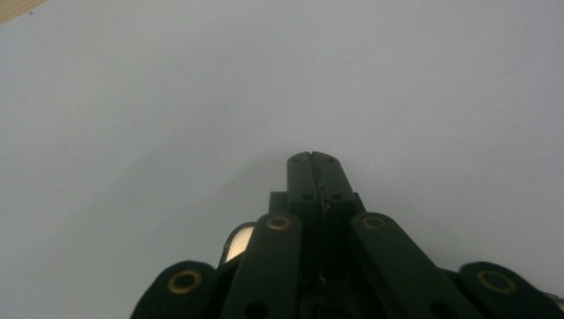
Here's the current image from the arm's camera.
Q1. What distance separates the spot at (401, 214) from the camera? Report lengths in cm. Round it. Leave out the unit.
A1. 11

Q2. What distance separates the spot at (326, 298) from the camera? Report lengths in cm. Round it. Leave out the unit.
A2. 7

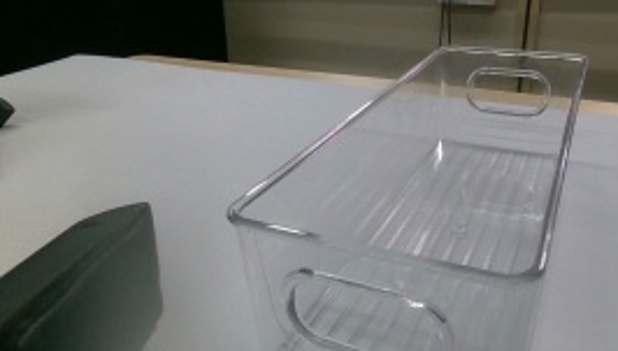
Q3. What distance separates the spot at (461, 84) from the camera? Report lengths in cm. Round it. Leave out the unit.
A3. 36

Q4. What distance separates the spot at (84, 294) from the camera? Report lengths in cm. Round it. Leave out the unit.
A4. 7

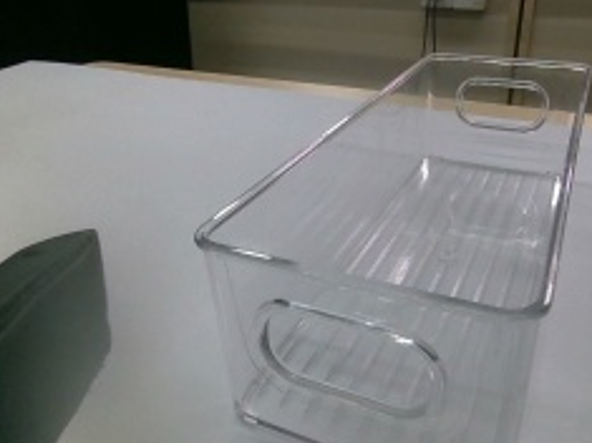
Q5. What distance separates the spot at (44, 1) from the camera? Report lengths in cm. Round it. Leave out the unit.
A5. 151

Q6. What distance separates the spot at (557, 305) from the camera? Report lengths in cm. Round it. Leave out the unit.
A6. 24

